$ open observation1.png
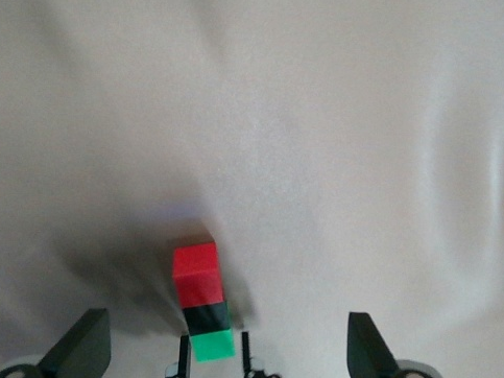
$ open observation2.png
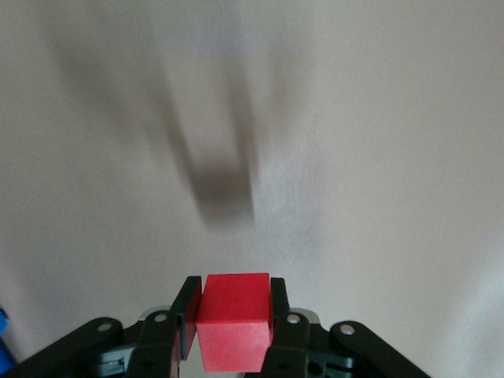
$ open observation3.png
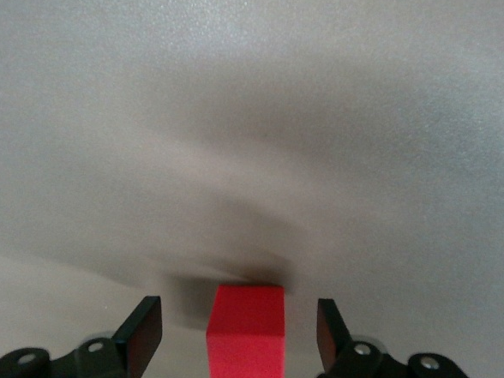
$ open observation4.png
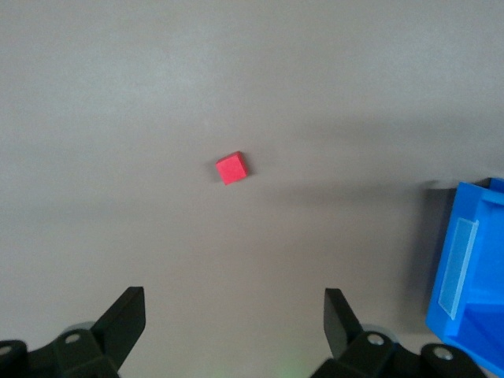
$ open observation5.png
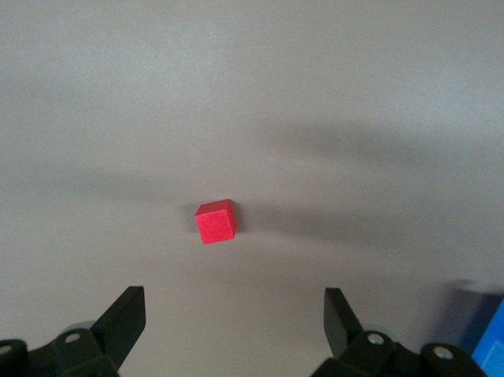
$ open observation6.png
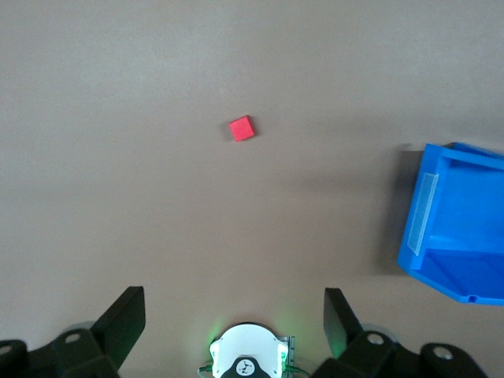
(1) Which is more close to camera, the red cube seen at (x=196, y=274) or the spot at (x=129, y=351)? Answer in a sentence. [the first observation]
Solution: Looking at the red cube seen at (x=196, y=274) and the spot at (x=129, y=351), what sits nearer the lens is the red cube seen at (x=196, y=274).
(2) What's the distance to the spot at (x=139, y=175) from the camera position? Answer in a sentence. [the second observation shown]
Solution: From the lens, the spot at (x=139, y=175) is about 20.0 cm away.
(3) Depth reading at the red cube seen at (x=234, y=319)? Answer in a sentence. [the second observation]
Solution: The depth at the red cube seen at (x=234, y=319) is 12.9 cm.
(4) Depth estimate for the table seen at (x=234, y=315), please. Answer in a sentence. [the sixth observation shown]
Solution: The table seen at (x=234, y=315) lies at roughly 70.4 cm from the camera.
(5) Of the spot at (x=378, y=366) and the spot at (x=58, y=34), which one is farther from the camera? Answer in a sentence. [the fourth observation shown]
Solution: Checking the spot at (x=58, y=34) against the spot at (x=378, y=366), the farther from the camera turns out to be the spot at (x=58, y=34).
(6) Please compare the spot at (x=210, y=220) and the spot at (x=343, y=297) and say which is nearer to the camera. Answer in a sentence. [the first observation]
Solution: Looking at the spot at (x=210, y=220) and the spot at (x=343, y=297), what sits nearer the lens is the spot at (x=210, y=220).
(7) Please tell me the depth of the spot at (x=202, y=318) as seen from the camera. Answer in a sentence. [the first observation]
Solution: Looking through the camera, the spot at (x=202, y=318) is about 30.9 cm away.
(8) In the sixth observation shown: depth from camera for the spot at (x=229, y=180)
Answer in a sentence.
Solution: Seen from the camera, the spot at (x=229, y=180) lies at a depth of 60.2 cm.
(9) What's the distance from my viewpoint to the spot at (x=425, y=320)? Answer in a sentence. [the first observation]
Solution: As far as I can tell, the spot at (x=425, y=320) is 42.3 cm from the camera.
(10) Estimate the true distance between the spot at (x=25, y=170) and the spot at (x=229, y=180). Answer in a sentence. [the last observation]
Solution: The segment joining the spot at (x=25, y=170) and the spot at (x=229, y=180) has a length of 41.9 cm.
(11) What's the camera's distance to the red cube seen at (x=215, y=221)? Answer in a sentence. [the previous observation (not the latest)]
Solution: From the lens, the red cube seen at (x=215, y=221) is about 31.2 cm away.
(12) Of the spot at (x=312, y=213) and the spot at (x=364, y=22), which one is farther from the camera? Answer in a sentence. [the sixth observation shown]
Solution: In terms of distance to the camera, between the spot at (x=364, y=22) and the spot at (x=312, y=213) the larger belongs to the spot at (x=312, y=213).
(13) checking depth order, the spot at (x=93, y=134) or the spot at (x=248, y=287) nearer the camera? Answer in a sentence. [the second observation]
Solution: Depth-wise, of the spot at (x=93, y=134) and the spot at (x=248, y=287), the nearer is the spot at (x=248, y=287).
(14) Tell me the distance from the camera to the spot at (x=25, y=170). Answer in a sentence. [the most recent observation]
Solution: The depth at the spot at (x=25, y=170) is 61.9 cm.
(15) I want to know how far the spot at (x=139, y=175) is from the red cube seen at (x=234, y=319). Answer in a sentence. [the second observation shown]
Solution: A straight line from the spot at (x=139, y=175) to the red cube seen at (x=234, y=319) would be 11.8 cm long.
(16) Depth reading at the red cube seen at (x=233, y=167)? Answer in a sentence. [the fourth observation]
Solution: The range from the camera to the red cube seen at (x=233, y=167) is 43.4 cm.
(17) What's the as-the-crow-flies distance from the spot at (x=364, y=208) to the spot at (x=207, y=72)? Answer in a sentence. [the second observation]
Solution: distance from the spot at (x=364, y=208) to the spot at (x=207, y=72) is roughly 13.7 cm
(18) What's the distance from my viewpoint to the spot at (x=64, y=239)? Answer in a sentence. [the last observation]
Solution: The estimated depth of the spot at (x=64, y=239) from the camera is 66.6 cm.
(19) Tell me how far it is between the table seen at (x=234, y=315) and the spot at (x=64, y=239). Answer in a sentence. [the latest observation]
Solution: Going straight from the table seen at (x=234, y=315) to the spot at (x=64, y=239) covers 41.5 cm.
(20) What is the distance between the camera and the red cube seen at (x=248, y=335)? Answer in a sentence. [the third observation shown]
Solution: Along the camera's viewing axis, the red cube seen at (x=248, y=335) is 13.0 cm out.
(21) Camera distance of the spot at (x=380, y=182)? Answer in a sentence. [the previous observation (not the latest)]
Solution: The depth of the spot at (x=380, y=182) is 32.6 cm.
